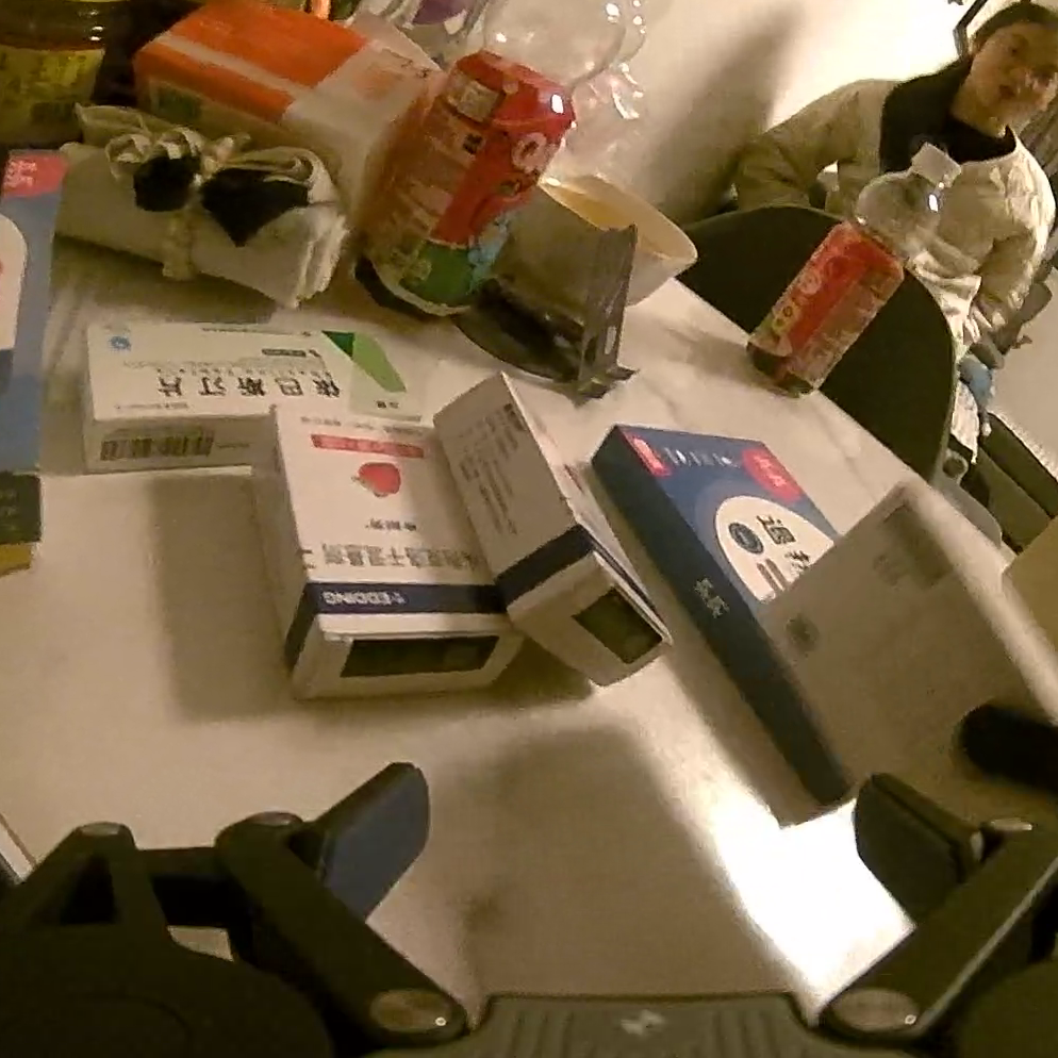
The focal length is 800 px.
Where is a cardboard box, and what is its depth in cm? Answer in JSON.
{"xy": [569, 587], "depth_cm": 19.5}
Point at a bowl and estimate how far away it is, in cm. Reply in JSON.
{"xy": [551, 231], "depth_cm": 39.1}
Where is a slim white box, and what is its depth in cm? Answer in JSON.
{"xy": [172, 395], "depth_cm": 19.6}
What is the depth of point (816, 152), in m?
1.15
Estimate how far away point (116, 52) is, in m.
0.23
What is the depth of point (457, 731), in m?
0.20
